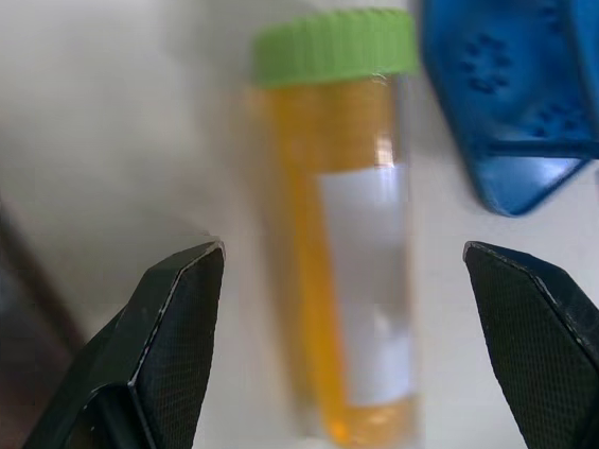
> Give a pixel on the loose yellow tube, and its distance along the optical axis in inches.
(340, 230), 3 in
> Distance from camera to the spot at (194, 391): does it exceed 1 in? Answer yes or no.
Yes
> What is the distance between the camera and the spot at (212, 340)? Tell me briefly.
Roughly 4 in from the viewpoint.
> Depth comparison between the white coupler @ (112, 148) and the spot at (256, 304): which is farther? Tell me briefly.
I can't spot any white coupler.
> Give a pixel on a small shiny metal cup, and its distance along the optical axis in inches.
I can't spot any small shiny metal cup.
